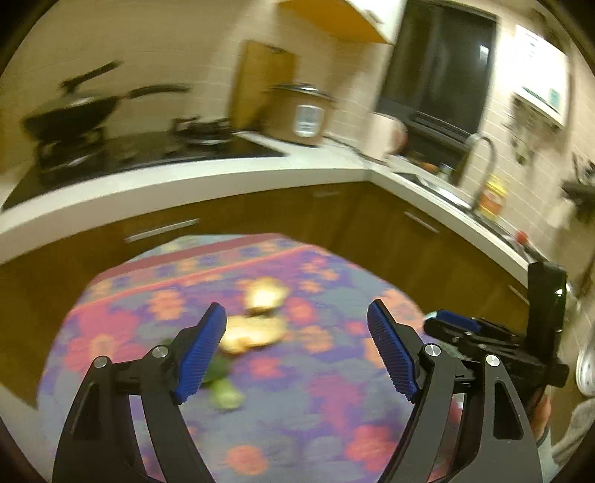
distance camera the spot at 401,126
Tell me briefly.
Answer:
I'd estimate 0.867 m.
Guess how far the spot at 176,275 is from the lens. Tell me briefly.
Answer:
Its depth is about 0.318 m.
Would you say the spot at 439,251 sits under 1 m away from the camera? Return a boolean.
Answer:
True
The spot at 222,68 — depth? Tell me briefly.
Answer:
I'd estimate 0.707 m.
